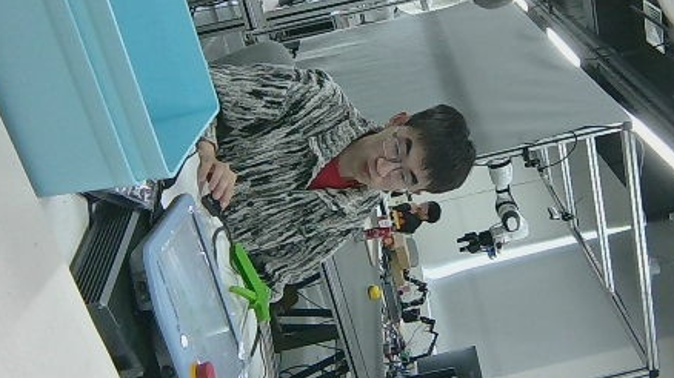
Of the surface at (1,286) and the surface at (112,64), the surface at (1,286) is lower.
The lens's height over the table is 0.379 metres.
